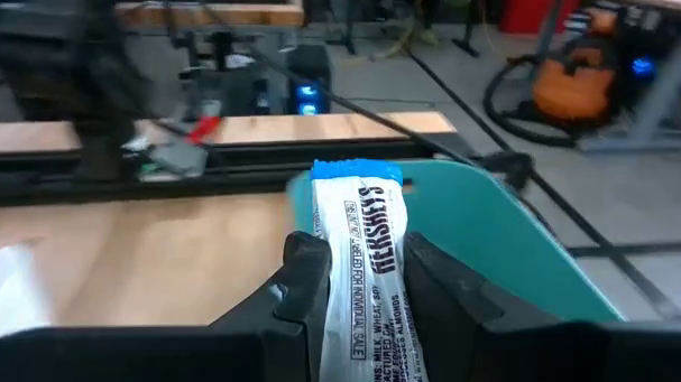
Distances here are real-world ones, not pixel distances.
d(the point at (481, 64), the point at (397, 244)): 3.86 m
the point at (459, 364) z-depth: 0.07 m
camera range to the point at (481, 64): 3.50 m
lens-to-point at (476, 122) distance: 2.43 m
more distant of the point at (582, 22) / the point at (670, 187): the point at (582, 22)
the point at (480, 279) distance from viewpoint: 0.08 m
